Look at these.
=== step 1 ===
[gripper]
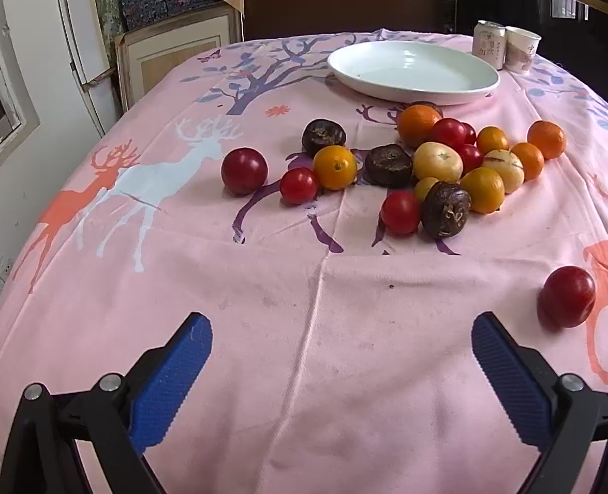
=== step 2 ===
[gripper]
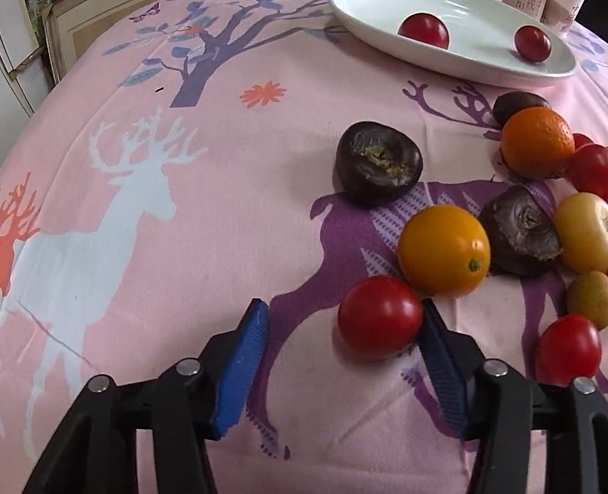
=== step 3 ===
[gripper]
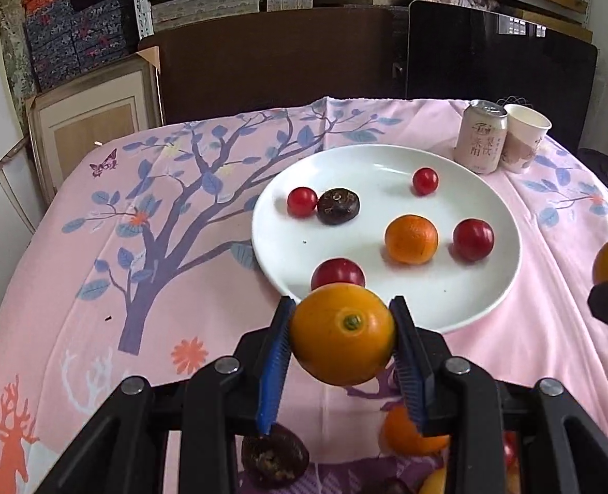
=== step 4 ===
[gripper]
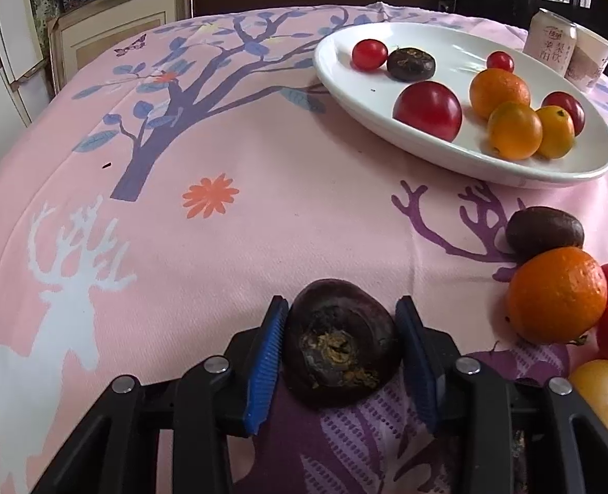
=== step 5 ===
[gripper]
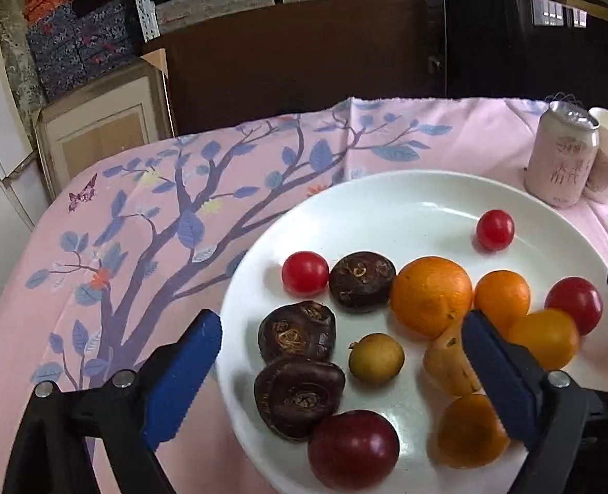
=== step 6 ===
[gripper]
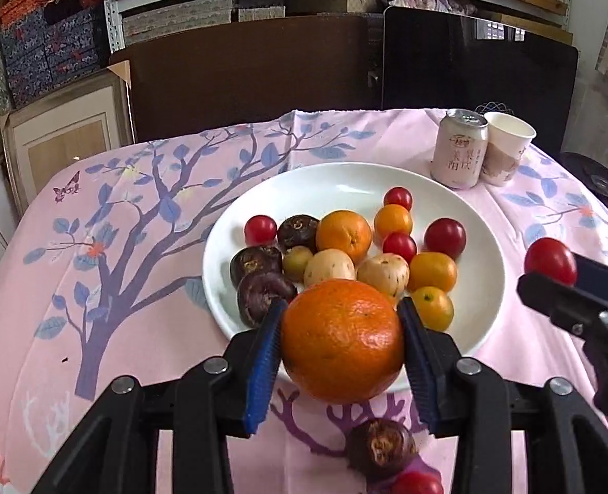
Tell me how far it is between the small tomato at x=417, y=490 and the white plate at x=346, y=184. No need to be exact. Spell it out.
thirty centimetres
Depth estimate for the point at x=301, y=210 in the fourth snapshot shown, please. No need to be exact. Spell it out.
sixteen centimetres
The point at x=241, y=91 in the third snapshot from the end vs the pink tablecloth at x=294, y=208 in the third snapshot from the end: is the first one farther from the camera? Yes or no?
yes
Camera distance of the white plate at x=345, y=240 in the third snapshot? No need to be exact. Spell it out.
thirty centimetres
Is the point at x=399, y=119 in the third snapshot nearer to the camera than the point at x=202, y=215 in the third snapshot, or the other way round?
the point at x=202, y=215 in the third snapshot
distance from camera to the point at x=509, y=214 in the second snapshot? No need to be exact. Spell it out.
twelve centimetres
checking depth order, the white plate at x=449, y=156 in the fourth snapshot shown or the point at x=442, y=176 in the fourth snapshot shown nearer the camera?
the white plate at x=449, y=156 in the fourth snapshot shown
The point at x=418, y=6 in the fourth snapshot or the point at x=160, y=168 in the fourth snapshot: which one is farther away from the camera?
the point at x=418, y=6 in the fourth snapshot
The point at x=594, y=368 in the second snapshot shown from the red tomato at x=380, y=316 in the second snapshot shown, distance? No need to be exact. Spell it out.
nine centimetres
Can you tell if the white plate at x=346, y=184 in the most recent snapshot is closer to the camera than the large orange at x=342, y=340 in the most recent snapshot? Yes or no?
no
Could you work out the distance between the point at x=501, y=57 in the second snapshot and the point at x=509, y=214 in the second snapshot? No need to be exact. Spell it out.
twenty-one centimetres
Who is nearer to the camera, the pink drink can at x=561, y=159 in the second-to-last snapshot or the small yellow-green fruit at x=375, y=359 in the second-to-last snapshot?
the small yellow-green fruit
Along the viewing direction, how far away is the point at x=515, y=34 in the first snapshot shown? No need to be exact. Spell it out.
thirty-seven centimetres
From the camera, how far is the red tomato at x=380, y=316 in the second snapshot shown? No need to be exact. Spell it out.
ten centimetres
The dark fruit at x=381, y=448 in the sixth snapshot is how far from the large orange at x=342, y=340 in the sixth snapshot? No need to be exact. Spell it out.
eleven centimetres
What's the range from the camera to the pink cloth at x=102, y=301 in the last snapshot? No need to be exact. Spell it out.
twenty-six centimetres
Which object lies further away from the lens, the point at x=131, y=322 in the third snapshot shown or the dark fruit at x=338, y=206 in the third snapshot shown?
the dark fruit at x=338, y=206 in the third snapshot shown
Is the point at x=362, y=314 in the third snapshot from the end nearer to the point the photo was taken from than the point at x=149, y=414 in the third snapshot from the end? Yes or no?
no
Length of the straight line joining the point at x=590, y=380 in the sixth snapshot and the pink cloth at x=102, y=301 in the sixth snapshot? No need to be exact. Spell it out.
forty-four centimetres
